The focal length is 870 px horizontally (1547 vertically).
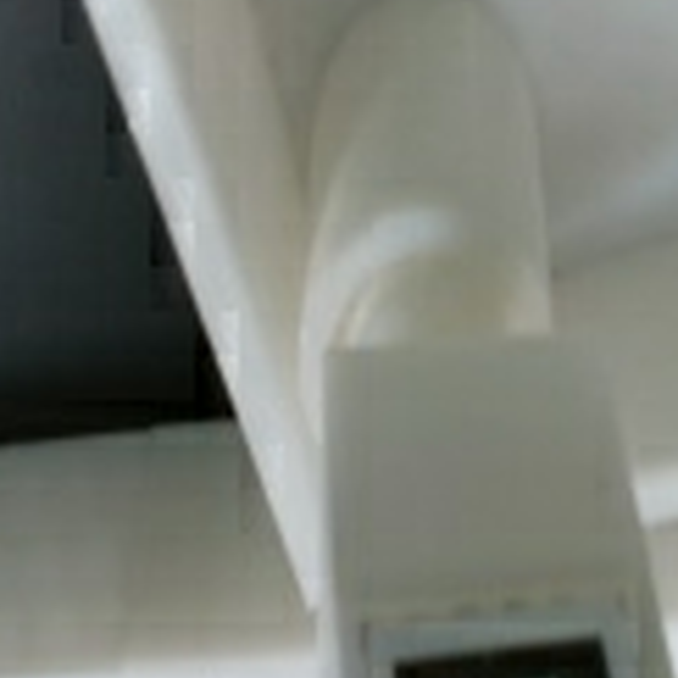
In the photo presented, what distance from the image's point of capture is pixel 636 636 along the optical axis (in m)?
0.078

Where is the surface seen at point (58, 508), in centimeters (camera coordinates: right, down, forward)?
(-5.1, 1.8, 16.3)

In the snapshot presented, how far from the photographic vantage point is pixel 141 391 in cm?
16.5

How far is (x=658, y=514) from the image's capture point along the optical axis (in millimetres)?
123

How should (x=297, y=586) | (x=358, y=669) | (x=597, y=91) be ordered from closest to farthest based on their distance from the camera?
(x=358, y=669) → (x=597, y=91) → (x=297, y=586)

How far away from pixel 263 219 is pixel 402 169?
0.067 ft

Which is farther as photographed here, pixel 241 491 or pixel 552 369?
pixel 241 491

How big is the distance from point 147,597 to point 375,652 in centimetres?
8.0

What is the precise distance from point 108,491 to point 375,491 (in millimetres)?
87

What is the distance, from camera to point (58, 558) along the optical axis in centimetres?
15.8

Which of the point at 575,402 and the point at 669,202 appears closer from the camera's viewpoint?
the point at 575,402

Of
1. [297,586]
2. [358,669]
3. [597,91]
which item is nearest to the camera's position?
[358,669]

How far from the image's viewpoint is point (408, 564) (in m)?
0.085

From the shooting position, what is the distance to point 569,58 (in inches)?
4.88

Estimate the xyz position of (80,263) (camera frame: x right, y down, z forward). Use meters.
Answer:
(-0.044, -0.007, 0.152)

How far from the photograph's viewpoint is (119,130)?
0.139m

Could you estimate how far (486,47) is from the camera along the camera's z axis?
0.388 feet

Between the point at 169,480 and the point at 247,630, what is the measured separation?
2.5 cm

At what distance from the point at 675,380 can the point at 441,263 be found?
0.043 meters

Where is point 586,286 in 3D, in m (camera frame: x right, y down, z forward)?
(0.038, -0.005, 0.135)

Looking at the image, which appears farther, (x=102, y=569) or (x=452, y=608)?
(x=102, y=569)

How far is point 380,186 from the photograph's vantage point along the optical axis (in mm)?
107
